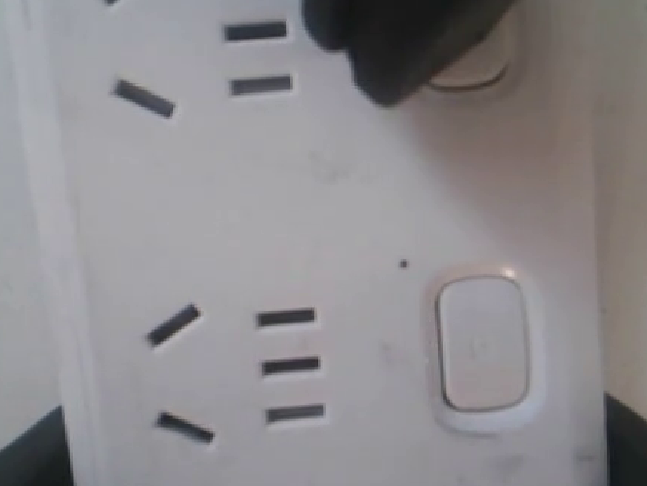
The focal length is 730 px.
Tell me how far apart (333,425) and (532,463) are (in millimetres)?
26

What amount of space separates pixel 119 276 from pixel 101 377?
0.012 metres

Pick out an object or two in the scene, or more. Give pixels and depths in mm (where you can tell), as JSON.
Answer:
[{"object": "switches", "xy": [475, 71]}, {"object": "power strip", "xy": [335, 222], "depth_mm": 87}]

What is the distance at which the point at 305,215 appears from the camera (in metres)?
0.086

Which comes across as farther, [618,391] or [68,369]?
[618,391]

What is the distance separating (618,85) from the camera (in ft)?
0.392

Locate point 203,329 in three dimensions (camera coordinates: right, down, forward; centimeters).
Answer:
(-1.4, 1.0, 8.7)

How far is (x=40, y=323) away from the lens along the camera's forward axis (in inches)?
4.93

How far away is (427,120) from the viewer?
0.284 feet

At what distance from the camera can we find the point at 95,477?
0.090 m

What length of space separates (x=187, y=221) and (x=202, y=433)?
0.026 m

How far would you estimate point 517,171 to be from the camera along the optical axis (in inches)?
3.54

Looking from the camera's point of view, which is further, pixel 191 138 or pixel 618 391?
pixel 618 391

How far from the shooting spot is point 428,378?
0.293 ft

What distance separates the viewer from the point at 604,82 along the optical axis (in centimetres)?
12.0

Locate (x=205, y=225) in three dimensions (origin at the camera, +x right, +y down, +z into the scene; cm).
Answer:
(-1.4, -0.2, 8.6)

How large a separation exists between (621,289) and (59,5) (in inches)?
3.76

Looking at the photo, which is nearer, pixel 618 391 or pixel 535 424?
pixel 535 424
